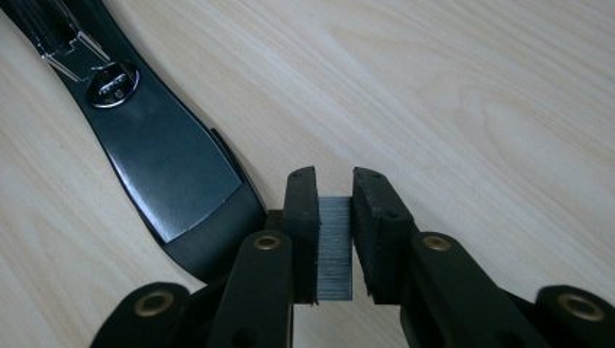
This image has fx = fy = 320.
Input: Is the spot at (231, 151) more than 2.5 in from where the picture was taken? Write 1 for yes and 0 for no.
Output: 1
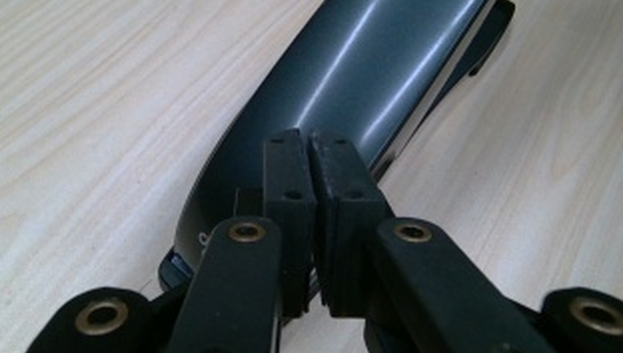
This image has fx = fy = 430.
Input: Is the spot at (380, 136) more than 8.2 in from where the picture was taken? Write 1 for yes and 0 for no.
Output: 0
